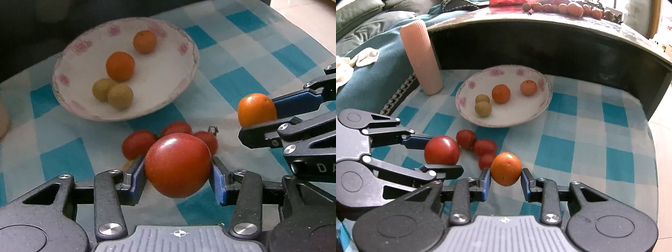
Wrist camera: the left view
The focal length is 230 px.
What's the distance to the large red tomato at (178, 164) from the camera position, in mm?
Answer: 125 mm
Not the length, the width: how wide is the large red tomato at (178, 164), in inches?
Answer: 1.6 in
